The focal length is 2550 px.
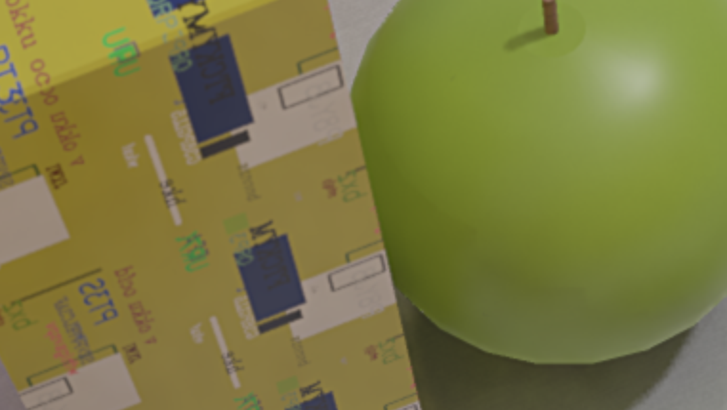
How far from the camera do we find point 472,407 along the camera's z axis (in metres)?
0.496

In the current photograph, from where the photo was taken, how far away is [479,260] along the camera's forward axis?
17.66 inches

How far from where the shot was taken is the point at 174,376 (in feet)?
1.408

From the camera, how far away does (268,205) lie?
0.397 metres

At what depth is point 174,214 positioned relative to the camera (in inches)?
15.35

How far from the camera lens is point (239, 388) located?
440 millimetres

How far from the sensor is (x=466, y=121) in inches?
17.53
